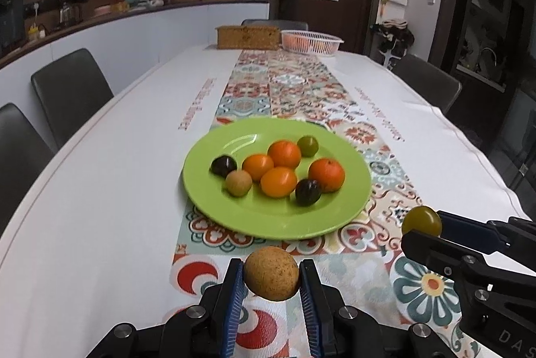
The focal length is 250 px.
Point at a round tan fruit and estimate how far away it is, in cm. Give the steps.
Position in the image: (271, 272)
Opposite edges: (243, 274), (299, 274)
Apparent span = 299 - 243 = 56 px
Actual span: about 2.6 cm
Depth = focal length * actual span / apparent span = 250 * 2.6 / 56 = 11.6 cm
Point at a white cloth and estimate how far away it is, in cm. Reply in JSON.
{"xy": [85, 212], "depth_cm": 23.6}
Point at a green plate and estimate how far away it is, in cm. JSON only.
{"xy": [234, 214], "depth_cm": 22.9}
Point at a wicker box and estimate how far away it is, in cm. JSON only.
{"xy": [248, 36], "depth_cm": 81.6}
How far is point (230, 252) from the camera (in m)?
0.22
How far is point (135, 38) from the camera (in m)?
1.15
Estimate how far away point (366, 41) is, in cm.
182.2
